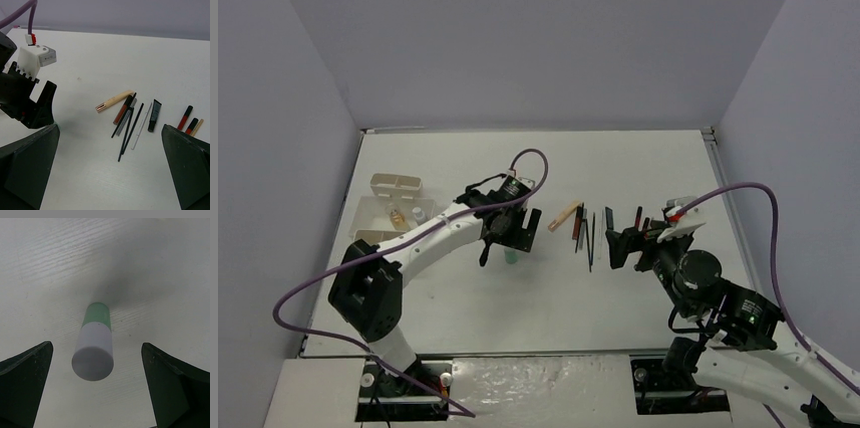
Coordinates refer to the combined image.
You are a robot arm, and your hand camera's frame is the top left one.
The remaining forward travel before the fingers are even with the red-black tube @ (122, 110) is 22.9 centimeters.
From the fingertips, the distance to the black tube @ (154, 116) comes to 33.7 centimeters.
Aligning the TCP with the white pencil @ (141, 127) requires a shift to the right.
The distance separating the tan tube @ (113, 101) from the fingertips is 36.6 centimeters.
The lateral correction needed for the tan stick @ (196, 127) is to the right.
